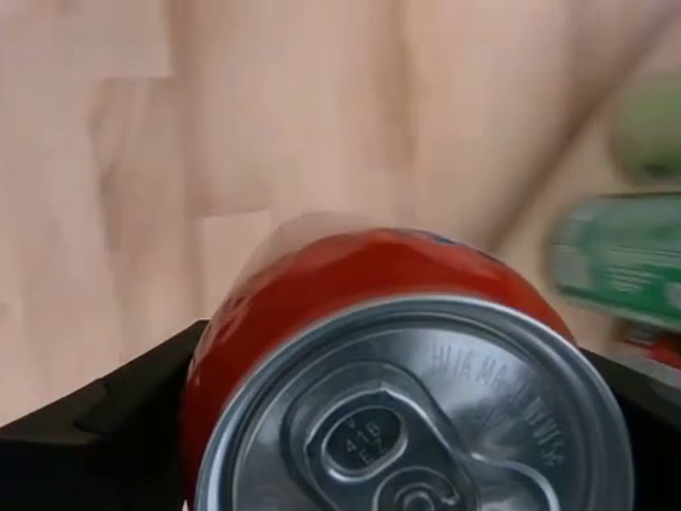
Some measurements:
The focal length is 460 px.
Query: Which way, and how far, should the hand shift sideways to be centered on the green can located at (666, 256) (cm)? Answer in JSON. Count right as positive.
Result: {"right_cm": 13.1}
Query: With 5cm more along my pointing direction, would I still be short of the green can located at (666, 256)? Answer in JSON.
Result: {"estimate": true}
